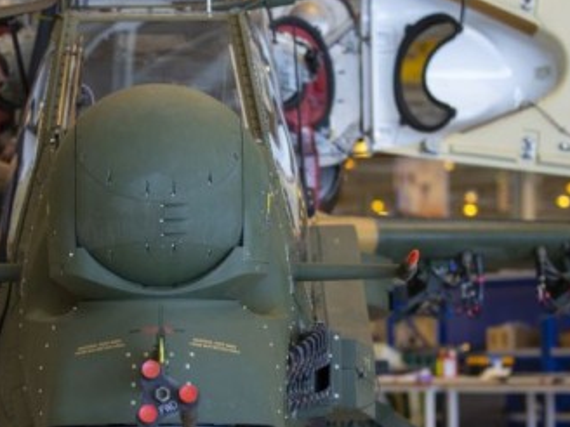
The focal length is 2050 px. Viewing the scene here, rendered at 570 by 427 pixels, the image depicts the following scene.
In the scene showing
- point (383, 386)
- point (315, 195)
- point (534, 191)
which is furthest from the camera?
point (534, 191)

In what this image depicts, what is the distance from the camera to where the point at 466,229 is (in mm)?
9913

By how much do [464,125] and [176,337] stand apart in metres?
5.10

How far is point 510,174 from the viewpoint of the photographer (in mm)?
40130

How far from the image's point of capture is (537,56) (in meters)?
10.7

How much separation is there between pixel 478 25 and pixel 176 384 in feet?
18.0

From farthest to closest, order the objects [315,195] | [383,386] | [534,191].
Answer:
[534,191] > [383,386] > [315,195]

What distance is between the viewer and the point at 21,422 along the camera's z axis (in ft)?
20.4

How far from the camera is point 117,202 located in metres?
5.73

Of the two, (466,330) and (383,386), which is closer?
(383,386)

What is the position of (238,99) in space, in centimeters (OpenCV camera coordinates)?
(-16, -40, 713)

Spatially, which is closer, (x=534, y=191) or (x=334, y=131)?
(x=334, y=131)

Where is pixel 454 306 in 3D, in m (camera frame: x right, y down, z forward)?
(0.87, 0.48, 10.53)

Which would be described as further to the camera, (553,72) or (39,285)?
(553,72)

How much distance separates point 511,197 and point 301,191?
32.9m

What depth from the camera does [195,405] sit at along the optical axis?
5369mm

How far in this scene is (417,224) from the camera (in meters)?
9.81

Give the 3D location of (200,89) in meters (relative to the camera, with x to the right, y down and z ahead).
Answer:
(-0.30, -0.44, 7.21)

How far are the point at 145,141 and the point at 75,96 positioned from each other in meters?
1.28

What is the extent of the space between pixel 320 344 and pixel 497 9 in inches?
186

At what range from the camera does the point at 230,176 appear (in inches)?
230

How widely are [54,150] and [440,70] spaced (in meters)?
4.25

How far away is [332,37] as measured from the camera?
10.2m
